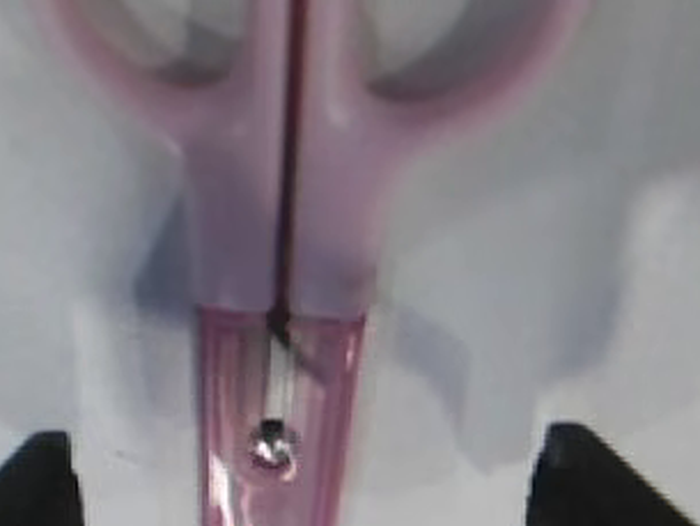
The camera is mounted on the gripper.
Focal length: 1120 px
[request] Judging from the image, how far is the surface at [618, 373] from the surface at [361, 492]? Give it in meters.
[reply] About 0.034 meters
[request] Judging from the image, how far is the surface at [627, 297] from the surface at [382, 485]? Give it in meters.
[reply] About 0.037 meters
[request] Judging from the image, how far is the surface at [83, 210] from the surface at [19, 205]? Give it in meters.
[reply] About 0.007 meters
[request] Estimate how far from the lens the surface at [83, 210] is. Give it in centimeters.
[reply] About 12.0 centimeters
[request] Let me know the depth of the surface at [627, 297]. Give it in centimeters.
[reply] About 12.4 centimeters
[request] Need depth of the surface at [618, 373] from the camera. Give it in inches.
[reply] About 5.1 inches
